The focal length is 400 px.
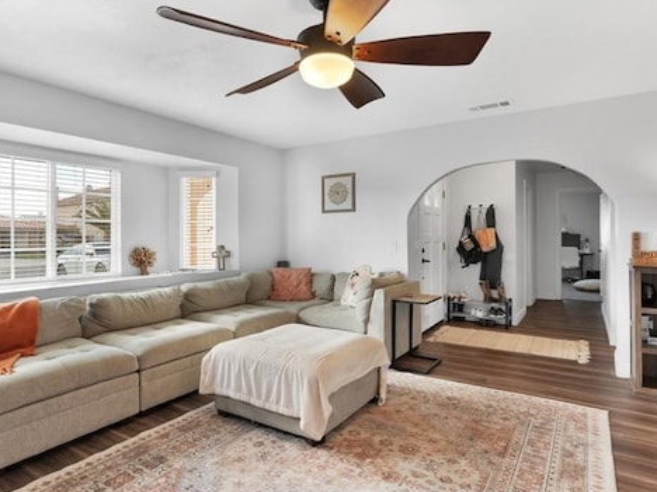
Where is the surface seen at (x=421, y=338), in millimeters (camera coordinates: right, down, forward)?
(1165, 1152, 5077)

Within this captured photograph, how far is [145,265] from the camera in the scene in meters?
4.72

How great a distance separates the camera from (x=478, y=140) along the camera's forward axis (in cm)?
437

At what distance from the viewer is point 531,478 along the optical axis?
7.43 feet

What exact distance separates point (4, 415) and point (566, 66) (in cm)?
440

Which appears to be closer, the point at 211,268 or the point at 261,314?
the point at 261,314

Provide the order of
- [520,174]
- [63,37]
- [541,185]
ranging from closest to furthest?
1. [63,37]
2. [520,174]
3. [541,185]

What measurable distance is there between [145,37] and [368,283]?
9.42 feet

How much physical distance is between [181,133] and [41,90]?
55.3 inches

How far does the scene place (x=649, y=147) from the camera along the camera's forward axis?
11.9 ft

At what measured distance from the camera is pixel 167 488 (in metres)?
2.19

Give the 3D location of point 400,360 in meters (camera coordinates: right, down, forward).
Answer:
(0.77, 1.23, 4.36)

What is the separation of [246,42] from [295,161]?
3.20 meters

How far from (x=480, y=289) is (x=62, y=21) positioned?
5889mm

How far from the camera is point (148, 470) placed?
7.77 feet

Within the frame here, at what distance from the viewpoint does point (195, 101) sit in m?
3.75

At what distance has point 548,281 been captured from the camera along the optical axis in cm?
805

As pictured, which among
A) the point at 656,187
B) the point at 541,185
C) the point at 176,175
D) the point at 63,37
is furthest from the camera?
the point at 541,185

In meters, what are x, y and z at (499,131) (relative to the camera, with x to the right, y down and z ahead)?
(1.81, -1.22, 4.24)

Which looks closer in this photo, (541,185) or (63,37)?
(63,37)

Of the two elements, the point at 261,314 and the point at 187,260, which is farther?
the point at 187,260

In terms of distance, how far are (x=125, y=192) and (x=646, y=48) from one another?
500cm

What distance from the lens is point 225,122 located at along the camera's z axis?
4.47 metres
